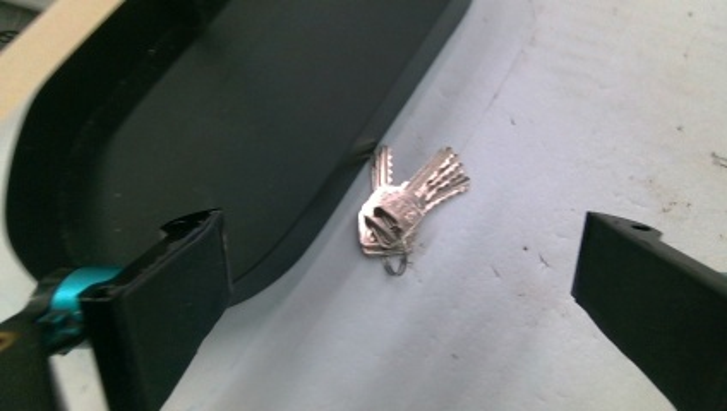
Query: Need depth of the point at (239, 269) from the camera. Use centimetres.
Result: About 17 centimetres.
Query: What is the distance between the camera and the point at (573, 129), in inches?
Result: The point at (573, 129) sits about 7 inches away.
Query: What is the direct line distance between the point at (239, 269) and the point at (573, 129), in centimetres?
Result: About 17 centimetres, straight-line.
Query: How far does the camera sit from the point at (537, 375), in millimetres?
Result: 144 millimetres or so.
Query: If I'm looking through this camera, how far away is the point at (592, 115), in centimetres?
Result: Roughly 18 centimetres from the viewpoint.
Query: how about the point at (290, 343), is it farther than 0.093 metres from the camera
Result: yes
